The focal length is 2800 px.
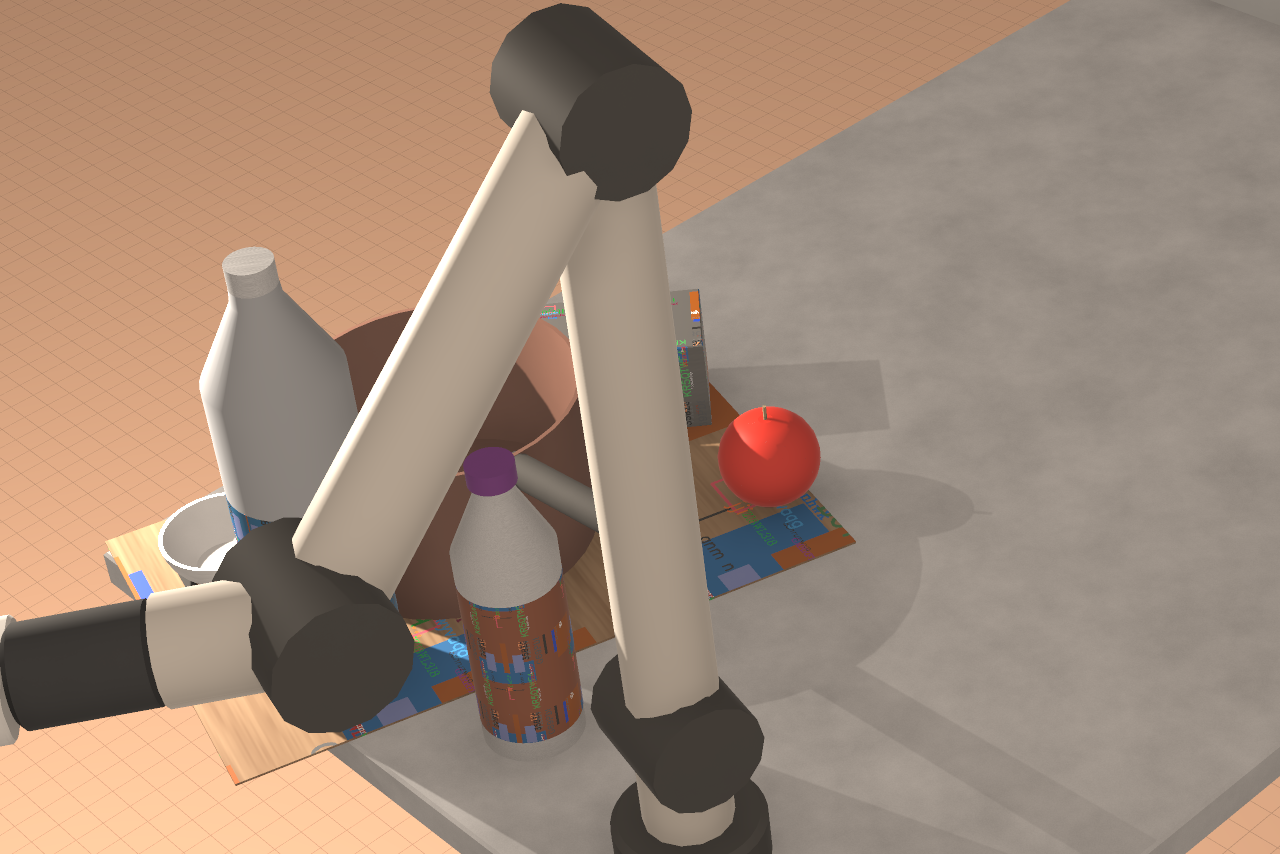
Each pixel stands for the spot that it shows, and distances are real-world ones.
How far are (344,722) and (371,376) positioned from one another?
67.9cm

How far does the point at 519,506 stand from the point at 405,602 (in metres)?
0.223

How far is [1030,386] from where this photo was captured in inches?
77.00

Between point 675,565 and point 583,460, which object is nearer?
point 675,565

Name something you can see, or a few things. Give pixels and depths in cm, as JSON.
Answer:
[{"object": "bottle", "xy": [515, 616], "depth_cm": 163.4}]

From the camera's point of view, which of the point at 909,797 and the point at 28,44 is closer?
the point at 909,797

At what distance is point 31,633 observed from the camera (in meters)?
1.262

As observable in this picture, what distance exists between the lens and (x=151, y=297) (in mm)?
3629

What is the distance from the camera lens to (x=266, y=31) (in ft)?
13.771

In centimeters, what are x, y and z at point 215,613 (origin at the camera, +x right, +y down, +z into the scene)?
(-19.0, 8.3, 125.4)

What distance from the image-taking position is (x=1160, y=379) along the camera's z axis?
194.6cm

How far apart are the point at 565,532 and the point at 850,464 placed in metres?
0.212

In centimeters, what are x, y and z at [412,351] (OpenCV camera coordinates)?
(-10.4, -3.4, 127.8)

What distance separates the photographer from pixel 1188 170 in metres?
2.161

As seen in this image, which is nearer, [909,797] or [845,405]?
[909,797]

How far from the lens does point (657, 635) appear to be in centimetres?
148.7

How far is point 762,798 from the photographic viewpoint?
1606mm

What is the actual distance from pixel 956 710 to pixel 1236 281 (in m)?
0.498
